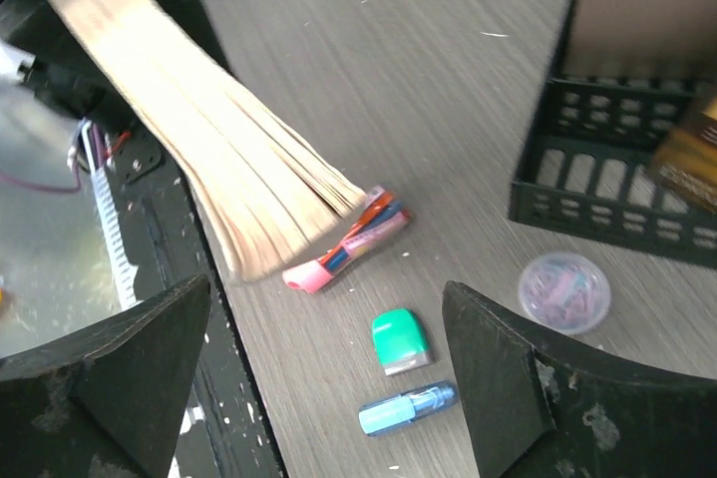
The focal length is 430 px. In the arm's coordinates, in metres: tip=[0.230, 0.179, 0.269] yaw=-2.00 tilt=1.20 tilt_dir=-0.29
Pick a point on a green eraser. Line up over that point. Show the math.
Green eraser: at (401, 344)
Going straight down, the gripper lands at: (417, 338)
Offset right in the picture ≈ -0.014 m
Offset up in the picture ≈ -0.005 m
Picture right, in the arm's axes = (cos(yaw), sin(yaw)) = (cos(-2.00), sin(-2.00)) = (-0.416, -0.909)
Picture up, in the arm's axes = (-sin(yaw), cos(yaw)) = (0.909, -0.416)
Move = offset right · picture right + offset up · picture up = -0.014 · (-0.416, -0.909) + (-0.005) · (0.909, -0.416) = (0.001, 0.015) m
Goal = tip + move = (0.230, 0.179) + (0.001, 0.015) = (0.231, 0.194) m
Distance to move = √(0.001² + 0.015²) = 0.015 m
Lined up before the move (within 0.02 m)? 0.015 < 0.02, so yes
